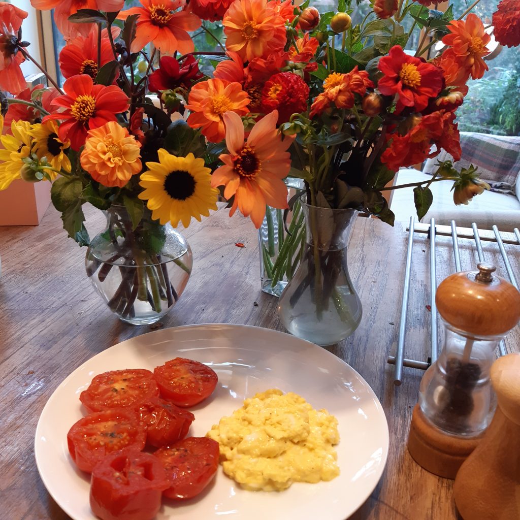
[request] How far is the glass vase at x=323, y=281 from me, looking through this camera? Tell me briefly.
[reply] It's roughly 78.5 cm from the lens.
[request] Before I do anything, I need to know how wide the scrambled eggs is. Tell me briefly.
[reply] Just about 11.3 cm.
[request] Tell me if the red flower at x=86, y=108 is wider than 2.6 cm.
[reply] Yes.
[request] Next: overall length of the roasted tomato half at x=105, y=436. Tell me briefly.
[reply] Approximately 6.6 cm.
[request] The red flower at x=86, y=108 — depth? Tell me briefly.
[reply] About 67.2 cm.
